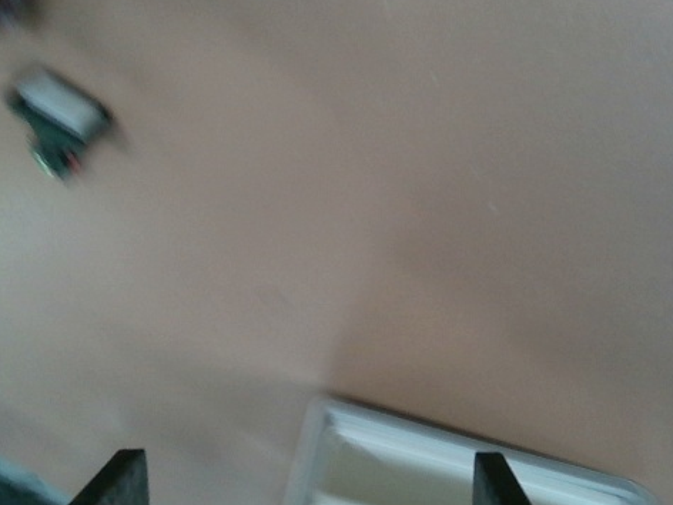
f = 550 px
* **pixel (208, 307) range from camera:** 43.3 centimeters
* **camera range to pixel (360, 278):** 38.2 centimeters
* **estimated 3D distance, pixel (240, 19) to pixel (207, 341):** 26.1 centimeters
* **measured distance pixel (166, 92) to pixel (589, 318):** 30.3 centimeters
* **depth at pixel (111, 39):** 31.9 centimeters
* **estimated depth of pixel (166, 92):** 33.1 centimeters
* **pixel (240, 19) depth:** 29.7 centimeters
